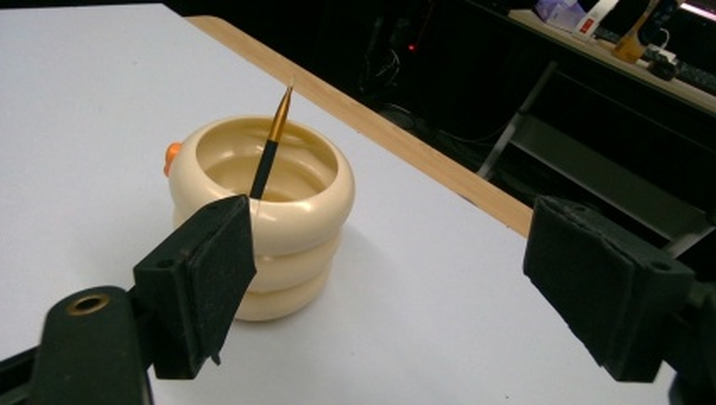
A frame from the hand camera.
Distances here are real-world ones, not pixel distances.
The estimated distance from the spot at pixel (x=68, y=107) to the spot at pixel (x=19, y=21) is 18.4 cm.
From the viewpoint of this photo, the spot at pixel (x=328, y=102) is 51.9 cm away.
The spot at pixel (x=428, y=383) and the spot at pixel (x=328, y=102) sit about 39.4 cm from each other.
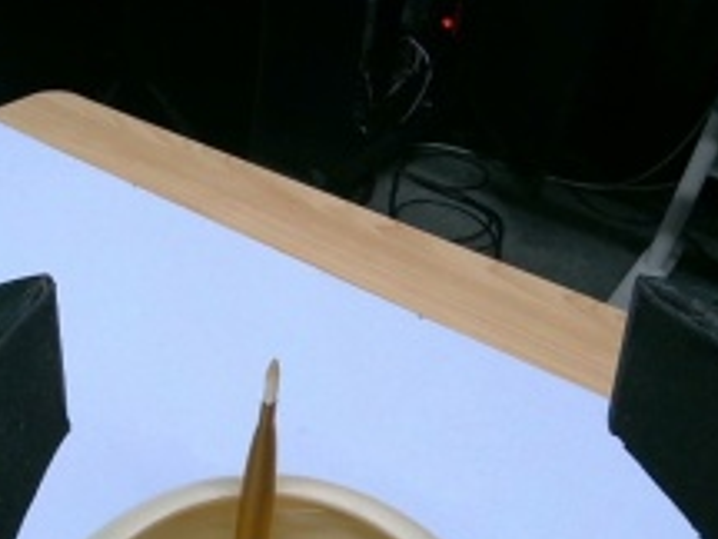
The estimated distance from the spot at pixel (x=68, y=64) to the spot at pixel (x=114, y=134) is 95.6 cm.
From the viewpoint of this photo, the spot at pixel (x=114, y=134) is 51.7 cm away.
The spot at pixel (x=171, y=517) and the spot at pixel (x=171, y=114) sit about 144.7 cm from each other.
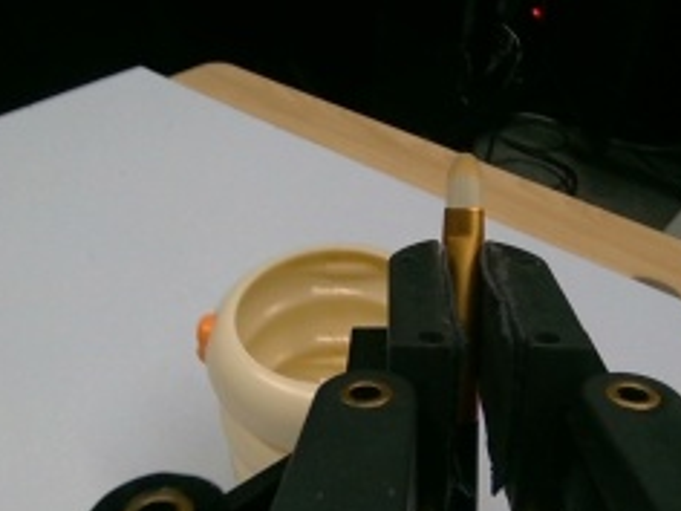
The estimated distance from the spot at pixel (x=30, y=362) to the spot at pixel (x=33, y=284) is 6.9 cm.
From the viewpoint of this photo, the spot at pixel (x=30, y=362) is 36.9 cm away.
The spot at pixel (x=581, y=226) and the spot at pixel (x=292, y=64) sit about 134.5 cm from each other.
